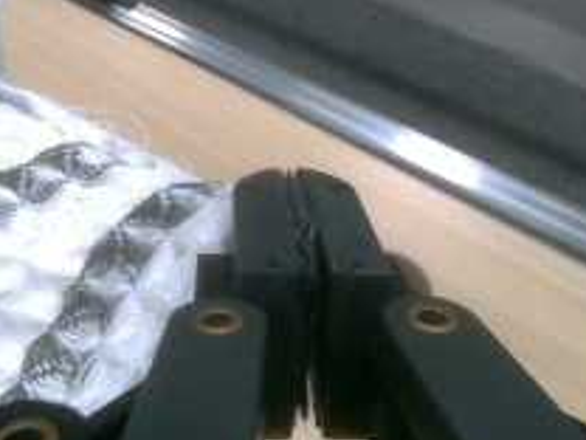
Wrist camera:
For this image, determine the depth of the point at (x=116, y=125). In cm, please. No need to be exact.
The point at (x=116, y=125) appears at a camera distance of 42 cm.
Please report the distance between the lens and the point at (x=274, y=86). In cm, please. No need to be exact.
The estimated depth of the point at (x=274, y=86) from the camera is 139 cm.
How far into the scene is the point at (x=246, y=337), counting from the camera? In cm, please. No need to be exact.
The point at (x=246, y=337) has a depth from the camera of 7 cm.
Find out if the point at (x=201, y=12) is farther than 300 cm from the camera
no
